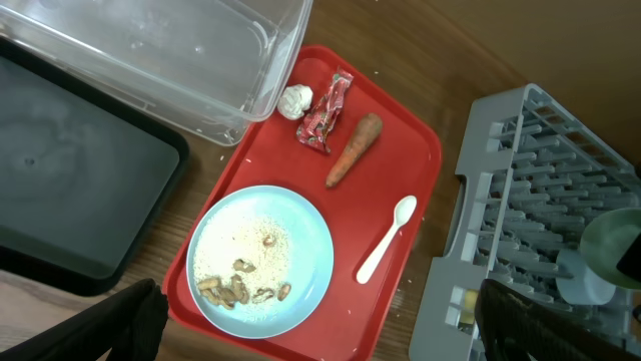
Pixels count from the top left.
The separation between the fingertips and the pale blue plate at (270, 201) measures 33 cm.
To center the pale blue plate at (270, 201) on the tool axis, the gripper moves 7 cm left and 13 cm down.
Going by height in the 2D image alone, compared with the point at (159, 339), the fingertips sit higher.
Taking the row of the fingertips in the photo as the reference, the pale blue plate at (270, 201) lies above it.
